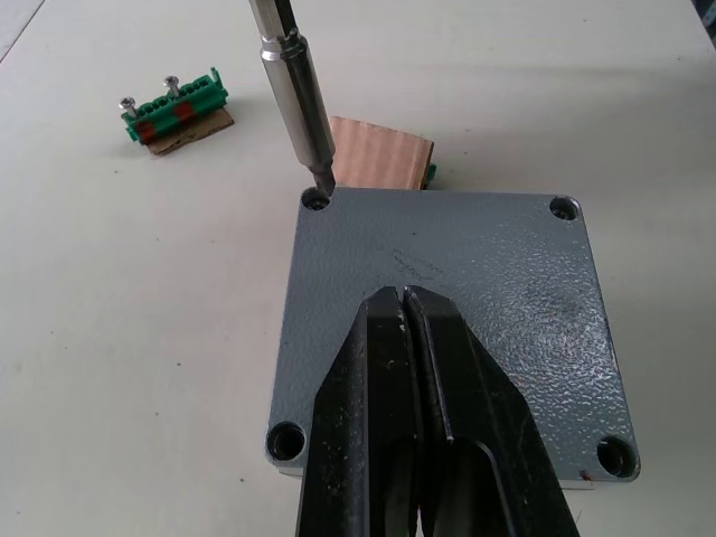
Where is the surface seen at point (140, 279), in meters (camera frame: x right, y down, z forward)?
(-0.086, 0.005, 0.172)

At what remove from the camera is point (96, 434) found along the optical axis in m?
0.144

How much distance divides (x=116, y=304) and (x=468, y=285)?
0.134 meters

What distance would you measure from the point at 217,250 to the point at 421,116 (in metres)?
0.114

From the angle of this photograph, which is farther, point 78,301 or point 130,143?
point 130,143

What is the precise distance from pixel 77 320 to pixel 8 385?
0.098ft

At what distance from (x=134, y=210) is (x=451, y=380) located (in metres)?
0.170

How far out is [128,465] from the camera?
5.47 inches

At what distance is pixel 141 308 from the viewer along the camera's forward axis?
16.6cm

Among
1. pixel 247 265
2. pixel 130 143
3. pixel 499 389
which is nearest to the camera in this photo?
pixel 499 389

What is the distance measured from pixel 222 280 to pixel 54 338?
0.209 ft

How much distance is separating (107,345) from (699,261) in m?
0.230

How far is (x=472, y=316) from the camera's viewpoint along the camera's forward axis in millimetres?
102

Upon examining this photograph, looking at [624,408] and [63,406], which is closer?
[624,408]

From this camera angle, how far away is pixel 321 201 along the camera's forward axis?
4.67 inches

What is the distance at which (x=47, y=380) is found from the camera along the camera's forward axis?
0.153 metres

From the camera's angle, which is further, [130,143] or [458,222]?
[130,143]

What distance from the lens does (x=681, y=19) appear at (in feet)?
0.817

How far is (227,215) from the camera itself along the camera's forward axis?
18.8 centimetres

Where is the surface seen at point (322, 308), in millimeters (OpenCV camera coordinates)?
(-8, 10, 103)

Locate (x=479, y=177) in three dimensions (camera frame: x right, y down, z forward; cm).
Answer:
(5.3, -4.0, 19.4)

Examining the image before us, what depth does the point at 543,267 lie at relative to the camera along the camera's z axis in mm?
107

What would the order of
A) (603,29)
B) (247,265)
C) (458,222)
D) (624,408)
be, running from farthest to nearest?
(603,29), (247,265), (458,222), (624,408)
